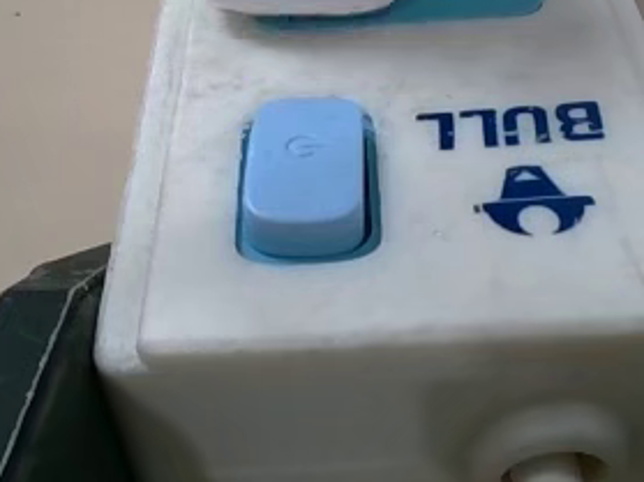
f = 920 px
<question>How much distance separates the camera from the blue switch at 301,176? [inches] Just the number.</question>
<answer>3.1</answer>
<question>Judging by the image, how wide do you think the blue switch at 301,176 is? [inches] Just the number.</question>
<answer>0.5</answer>
